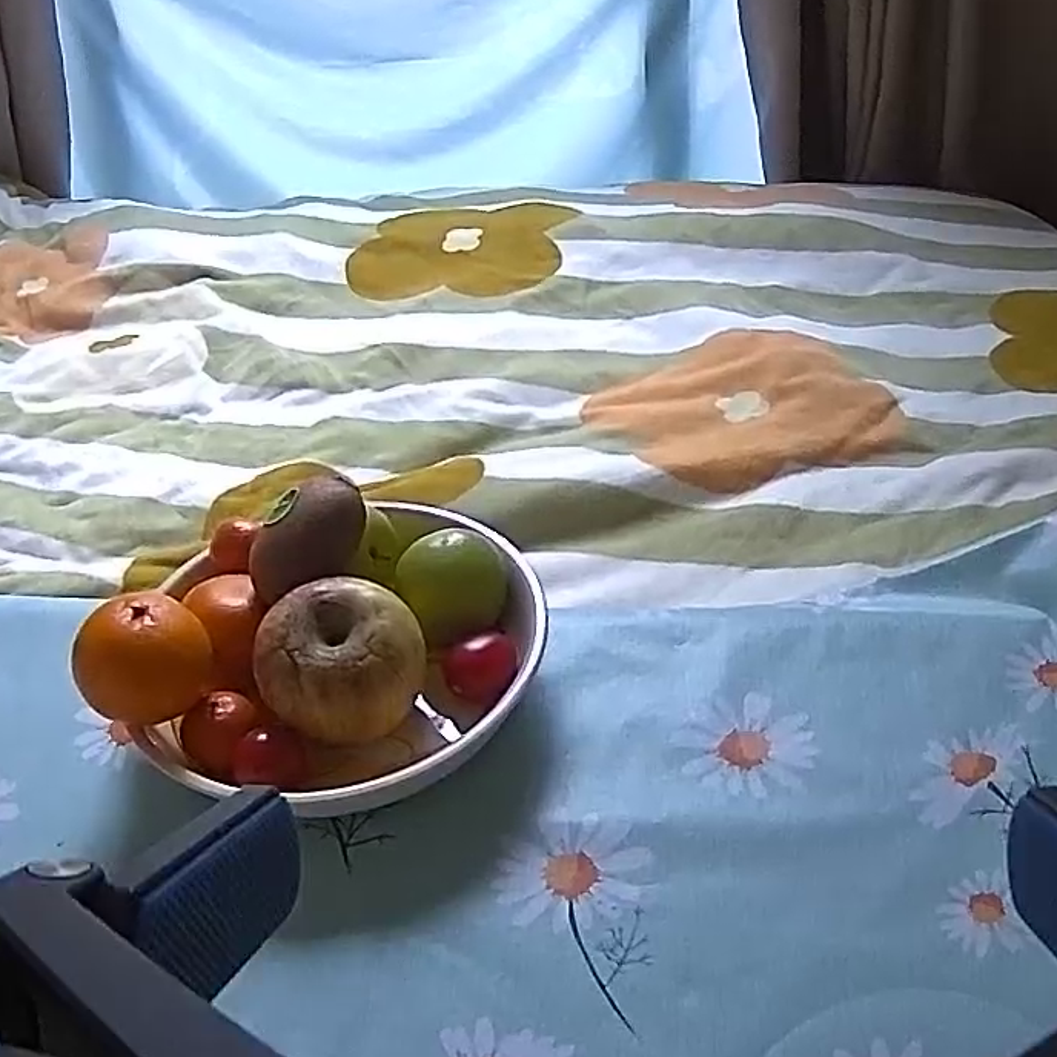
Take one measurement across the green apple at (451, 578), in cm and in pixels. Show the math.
True size ≈ 4.9 cm
Edge pixels: (425, 537), (483, 629)
Size in the image = √((483 - 425)² + (629 - 537)²) = 109 px
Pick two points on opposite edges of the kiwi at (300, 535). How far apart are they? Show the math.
True size ≈ 5.6 cm
Edge pixels: (250, 556), (367, 509)
Size in the image = √((367 - 250)² + (556 - 509)²) = 126 px
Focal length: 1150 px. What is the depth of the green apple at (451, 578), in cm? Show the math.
Distance from the camera = focal length × true size / size in the image = 1150 × 4.9 / 109 = 51.7 cm
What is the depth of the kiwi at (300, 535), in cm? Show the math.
Distance from the camera = focal length × true size / size in the image = 1150 × 5.6 / 126 = 51.1 cm
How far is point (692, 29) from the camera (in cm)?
162.0
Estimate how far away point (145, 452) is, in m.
1.032
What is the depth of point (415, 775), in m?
0.430
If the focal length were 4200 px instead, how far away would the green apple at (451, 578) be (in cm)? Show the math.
Distance from the camera = focal length × true size / size in the image = 4200 × 4.9 / 109 = 188.8 cm
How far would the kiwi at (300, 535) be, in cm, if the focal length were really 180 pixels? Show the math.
Distance from the camera = focal length × true size / size in the image = 180 × 5.6 / 126 = 8.0 cm
